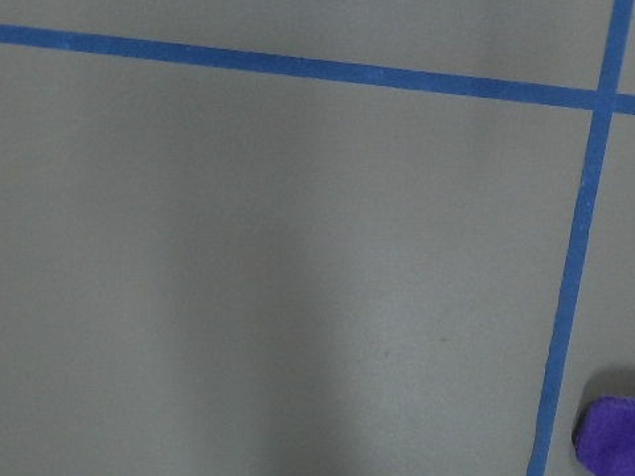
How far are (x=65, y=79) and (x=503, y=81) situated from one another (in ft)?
0.772

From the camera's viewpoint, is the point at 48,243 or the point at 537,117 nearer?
the point at 537,117

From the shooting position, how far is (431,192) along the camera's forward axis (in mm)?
329

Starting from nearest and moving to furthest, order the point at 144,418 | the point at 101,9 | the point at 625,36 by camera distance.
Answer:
the point at 625,36
the point at 101,9
the point at 144,418

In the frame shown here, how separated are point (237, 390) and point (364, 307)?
0.089 meters

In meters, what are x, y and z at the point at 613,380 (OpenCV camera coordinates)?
(0.164, 0.079, 0.336)

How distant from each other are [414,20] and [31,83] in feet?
0.692

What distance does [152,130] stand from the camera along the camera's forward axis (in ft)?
1.108

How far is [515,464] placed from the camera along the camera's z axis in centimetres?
34.7

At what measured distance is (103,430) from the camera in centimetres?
36.5

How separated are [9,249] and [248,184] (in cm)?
14.4

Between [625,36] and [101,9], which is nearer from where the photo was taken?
[625,36]

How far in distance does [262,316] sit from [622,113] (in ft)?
0.725

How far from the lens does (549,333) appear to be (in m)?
0.335

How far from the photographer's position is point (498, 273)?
33.2 centimetres

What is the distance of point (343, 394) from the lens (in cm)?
34.9

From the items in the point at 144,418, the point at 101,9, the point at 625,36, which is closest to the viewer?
the point at 625,36

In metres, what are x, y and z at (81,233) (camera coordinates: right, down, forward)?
(-0.134, -0.003, 0.349)

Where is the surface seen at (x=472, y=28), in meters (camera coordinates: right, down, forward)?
(0.080, -0.108, 0.316)

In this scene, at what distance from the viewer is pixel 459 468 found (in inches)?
13.76

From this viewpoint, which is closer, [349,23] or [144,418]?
[349,23]

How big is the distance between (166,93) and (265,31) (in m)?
0.063

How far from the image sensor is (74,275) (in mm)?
353
